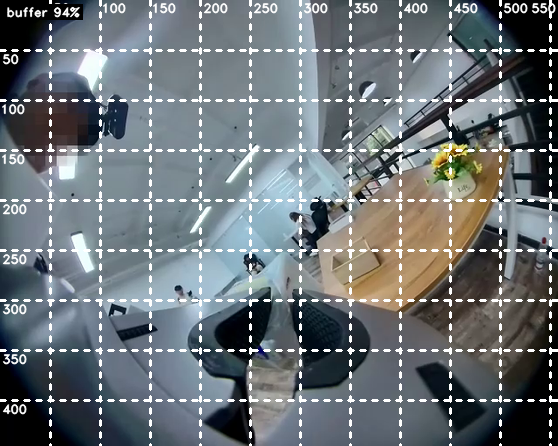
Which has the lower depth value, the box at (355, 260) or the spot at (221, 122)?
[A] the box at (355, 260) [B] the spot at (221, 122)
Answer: [A] the box at (355, 260)
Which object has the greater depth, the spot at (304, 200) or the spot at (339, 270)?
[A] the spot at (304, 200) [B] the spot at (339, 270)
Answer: [A] the spot at (304, 200)
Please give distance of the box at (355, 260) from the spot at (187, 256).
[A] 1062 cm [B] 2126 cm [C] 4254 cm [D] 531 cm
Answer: [D] 531 cm
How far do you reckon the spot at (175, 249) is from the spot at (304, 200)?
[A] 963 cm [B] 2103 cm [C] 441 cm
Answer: [C] 441 cm
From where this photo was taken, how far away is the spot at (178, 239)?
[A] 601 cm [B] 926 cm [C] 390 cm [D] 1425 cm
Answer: [C] 390 cm
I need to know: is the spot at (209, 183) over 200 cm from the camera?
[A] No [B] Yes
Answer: [B] Yes
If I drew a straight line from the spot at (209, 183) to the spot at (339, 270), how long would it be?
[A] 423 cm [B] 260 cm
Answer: [A] 423 cm
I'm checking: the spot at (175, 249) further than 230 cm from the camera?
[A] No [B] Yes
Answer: [B] Yes
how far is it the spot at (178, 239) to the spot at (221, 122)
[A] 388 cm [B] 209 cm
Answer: [A] 388 cm
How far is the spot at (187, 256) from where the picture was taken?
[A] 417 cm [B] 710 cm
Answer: [A] 417 cm
